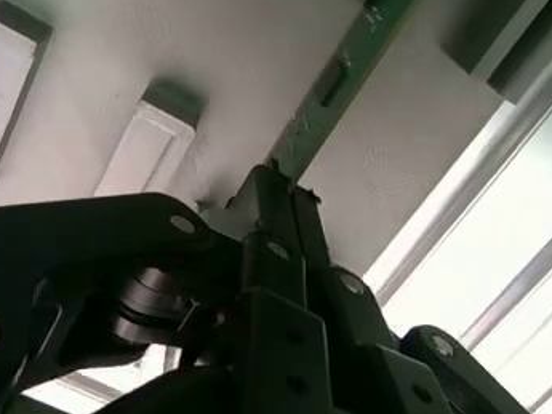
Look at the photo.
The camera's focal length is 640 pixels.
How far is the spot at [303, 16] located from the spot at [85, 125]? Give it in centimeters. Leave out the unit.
6.9
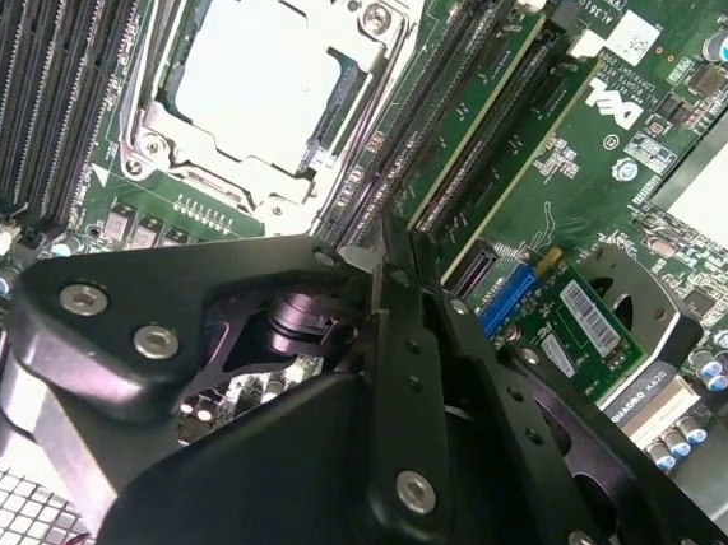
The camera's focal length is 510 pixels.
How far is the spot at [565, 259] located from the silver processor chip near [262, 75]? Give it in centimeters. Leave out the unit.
11.6
